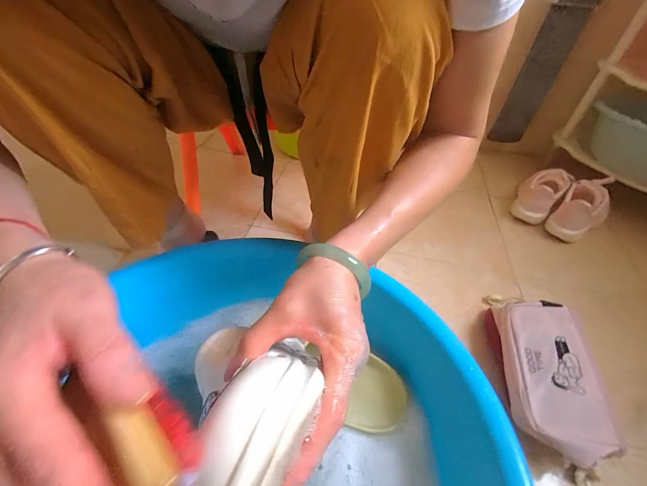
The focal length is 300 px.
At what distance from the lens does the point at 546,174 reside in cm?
75.3

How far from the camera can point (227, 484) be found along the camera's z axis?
0.136m

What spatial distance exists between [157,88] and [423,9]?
235 millimetres

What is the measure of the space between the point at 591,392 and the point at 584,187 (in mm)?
534

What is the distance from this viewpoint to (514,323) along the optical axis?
47.7cm

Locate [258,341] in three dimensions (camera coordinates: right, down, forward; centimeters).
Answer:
(-4.4, 6.7, 20.2)

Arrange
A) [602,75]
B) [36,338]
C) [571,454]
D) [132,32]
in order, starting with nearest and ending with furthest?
[36,338]
[132,32]
[571,454]
[602,75]

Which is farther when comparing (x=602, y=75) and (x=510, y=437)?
(x=602, y=75)

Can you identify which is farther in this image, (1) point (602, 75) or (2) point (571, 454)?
(1) point (602, 75)

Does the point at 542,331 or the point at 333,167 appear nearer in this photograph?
the point at 333,167

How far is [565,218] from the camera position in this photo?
0.708 m

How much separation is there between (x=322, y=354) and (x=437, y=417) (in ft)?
0.732

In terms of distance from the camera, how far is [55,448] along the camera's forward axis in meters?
0.126

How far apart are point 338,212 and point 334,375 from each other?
0.638 feet

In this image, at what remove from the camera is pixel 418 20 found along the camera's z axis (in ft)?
0.611

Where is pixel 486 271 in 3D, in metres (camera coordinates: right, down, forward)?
(0.360, 0.062, 0.651)

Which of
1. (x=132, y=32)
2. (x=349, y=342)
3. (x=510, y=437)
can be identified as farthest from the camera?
(x=510, y=437)

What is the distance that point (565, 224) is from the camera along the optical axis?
0.705 meters

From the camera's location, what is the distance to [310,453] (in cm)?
15.8

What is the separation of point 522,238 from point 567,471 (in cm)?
47.8

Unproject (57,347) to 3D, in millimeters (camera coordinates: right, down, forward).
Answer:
(-124, 49, 138)

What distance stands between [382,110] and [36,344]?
254mm

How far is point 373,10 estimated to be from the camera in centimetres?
18.2
